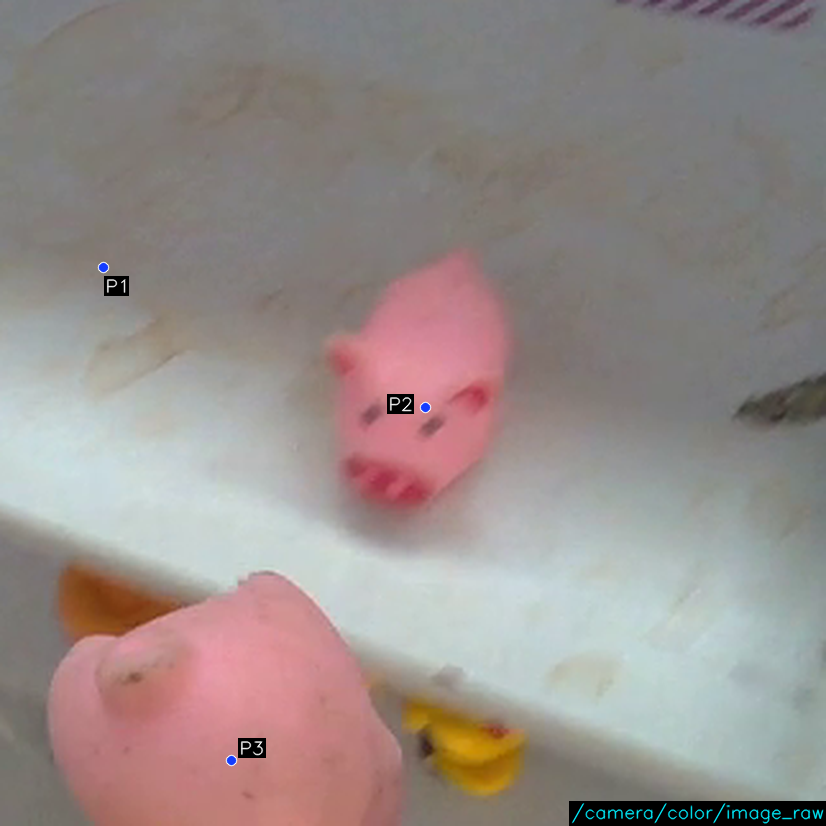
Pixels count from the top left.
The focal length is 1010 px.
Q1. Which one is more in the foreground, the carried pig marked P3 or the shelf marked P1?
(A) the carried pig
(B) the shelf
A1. A

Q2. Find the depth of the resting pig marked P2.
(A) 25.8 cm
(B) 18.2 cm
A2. B

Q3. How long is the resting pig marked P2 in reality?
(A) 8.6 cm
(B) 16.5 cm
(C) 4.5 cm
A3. C

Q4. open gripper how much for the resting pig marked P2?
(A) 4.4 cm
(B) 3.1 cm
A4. B

